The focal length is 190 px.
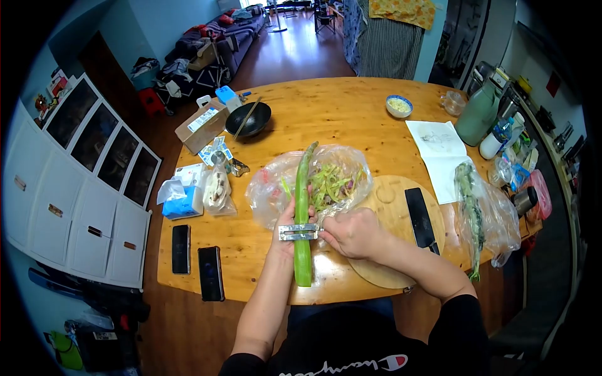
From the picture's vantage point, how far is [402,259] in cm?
31.7

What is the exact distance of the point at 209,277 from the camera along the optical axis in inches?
18.94

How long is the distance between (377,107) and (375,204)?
43.8 centimetres

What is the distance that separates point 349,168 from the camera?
54.5 cm

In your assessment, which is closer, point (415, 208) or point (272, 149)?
point (415, 208)

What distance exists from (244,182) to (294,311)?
0.48m

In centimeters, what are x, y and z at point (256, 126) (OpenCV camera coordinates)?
(-16.2, -25.7, 68.8)

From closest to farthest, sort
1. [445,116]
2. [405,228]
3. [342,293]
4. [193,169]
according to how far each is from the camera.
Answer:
[342,293]
[405,228]
[193,169]
[445,116]

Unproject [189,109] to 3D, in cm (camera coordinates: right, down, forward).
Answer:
(-130.8, -100.7, 187.2)

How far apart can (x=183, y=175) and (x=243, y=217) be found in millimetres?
275

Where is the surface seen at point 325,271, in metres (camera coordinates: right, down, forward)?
(0.070, 0.211, 0.493)

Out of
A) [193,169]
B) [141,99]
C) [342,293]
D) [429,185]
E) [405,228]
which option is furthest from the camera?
[141,99]

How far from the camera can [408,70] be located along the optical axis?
1.61 metres

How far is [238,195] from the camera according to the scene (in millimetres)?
593

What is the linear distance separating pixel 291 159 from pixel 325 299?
411 mm

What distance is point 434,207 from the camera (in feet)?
1.57

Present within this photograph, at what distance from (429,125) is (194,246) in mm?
983

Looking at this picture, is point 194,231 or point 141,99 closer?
point 194,231

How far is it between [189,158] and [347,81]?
793mm

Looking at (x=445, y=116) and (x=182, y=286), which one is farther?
(x=445, y=116)

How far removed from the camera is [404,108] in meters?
0.63

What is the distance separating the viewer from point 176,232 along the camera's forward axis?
550mm

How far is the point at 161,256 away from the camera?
1.719 ft
